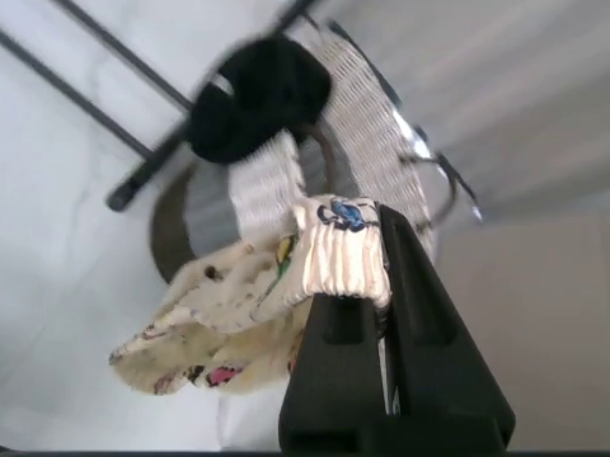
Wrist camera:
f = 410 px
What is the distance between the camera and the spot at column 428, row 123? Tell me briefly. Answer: The z-distance from the camera to the spot at column 428, row 123 is 5.2ft.
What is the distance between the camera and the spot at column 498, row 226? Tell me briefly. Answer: The z-distance from the camera to the spot at column 498, row 226 is 4.7ft.
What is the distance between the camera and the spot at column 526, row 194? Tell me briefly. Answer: The z-distance from the camera to the spot at column 526, row 194 is 5.5ft.
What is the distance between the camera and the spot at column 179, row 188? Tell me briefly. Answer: The z-distance from the camera to the spot at column 179, row 188 is 2.6ft.
